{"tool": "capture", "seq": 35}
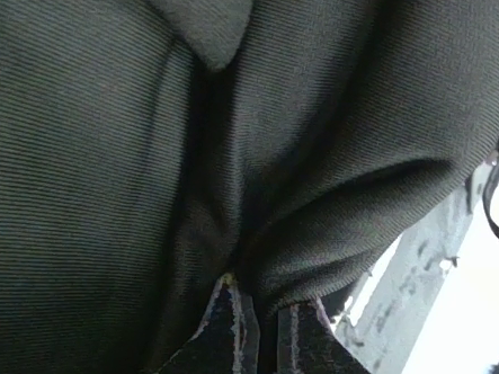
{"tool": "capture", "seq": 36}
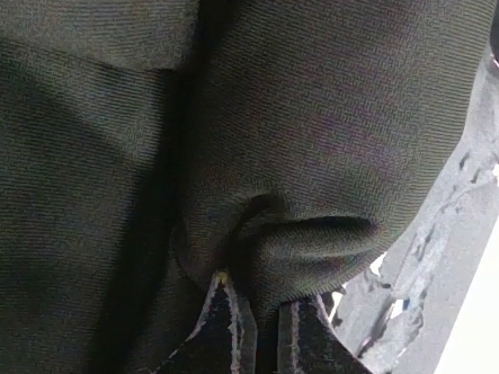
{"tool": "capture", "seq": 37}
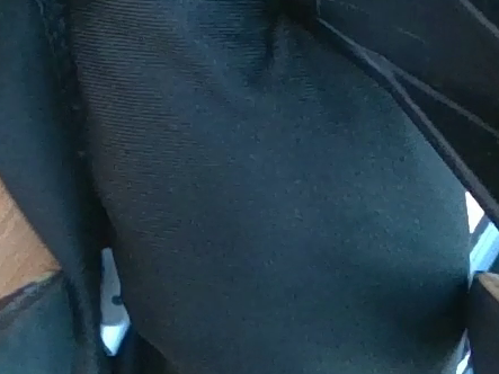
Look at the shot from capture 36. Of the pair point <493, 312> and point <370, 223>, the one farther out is point <493, 312>.
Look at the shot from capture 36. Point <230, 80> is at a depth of 12.8cm.
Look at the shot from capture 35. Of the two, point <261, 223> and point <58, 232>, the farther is point <261, 223>.
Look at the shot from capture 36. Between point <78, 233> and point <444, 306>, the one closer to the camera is point <78, 233>.
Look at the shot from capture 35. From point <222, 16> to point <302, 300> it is 5.0cm.
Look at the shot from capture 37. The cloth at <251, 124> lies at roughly 11.6cm from the camera.
